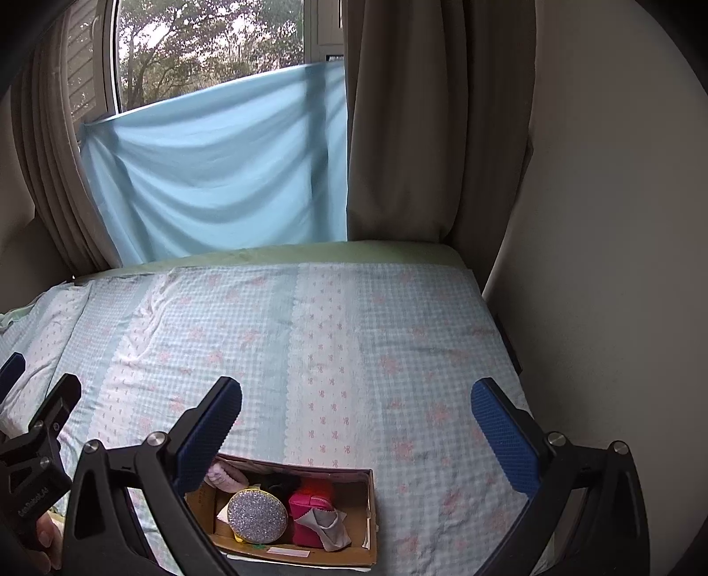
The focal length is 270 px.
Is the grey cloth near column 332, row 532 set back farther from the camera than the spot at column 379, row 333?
No.
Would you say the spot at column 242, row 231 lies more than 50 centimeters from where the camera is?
Yes.
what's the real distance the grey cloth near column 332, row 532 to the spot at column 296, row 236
106.0 centimeters.
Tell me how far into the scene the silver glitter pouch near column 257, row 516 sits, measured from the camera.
31.4 centimeters.
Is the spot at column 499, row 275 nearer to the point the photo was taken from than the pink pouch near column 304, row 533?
No.
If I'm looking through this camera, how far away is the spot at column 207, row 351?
61.0 centimeters.
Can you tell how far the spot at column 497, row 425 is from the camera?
8.7 centimeters.
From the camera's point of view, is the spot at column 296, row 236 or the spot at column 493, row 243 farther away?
The spot at column 296, row 236.
